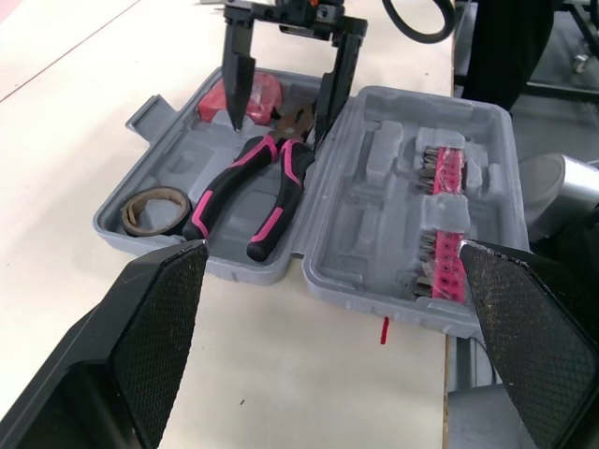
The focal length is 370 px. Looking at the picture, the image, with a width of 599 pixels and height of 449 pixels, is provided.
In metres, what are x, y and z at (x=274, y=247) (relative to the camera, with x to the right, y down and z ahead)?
(-0.016, 0.015, 0.216)

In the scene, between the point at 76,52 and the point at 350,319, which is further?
the point at 76,52

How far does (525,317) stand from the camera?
2.84 inches

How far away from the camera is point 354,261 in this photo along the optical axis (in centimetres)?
21.2

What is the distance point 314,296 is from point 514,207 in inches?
5.43

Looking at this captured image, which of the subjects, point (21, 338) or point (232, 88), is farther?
point (232, 88)

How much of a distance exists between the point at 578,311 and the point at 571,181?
0.352m

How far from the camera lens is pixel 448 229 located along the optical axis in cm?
21.8

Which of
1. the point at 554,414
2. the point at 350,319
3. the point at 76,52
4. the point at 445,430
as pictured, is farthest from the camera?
the point at 76,52

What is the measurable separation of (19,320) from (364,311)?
0.187 m

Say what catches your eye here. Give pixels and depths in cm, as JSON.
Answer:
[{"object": "tape roll", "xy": [154, 208], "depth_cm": 23.7}]

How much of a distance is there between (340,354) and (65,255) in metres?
0.173

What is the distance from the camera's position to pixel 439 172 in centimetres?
25.1

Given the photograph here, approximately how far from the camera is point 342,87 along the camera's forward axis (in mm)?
245

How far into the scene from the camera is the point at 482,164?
266 millimetres

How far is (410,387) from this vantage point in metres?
0.177

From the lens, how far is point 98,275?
21.2 cm

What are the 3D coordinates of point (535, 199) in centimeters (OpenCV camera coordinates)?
(23.1, -2.2, 35.8)
